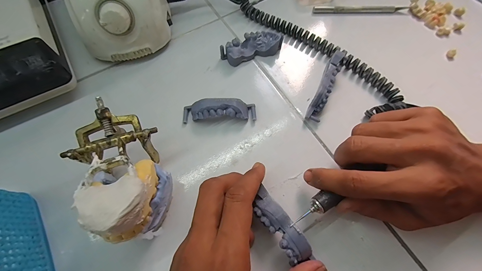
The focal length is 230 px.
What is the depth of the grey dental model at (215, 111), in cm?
26.1
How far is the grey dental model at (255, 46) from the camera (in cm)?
29.6
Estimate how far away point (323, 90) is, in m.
0.263
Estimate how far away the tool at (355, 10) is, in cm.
33.4
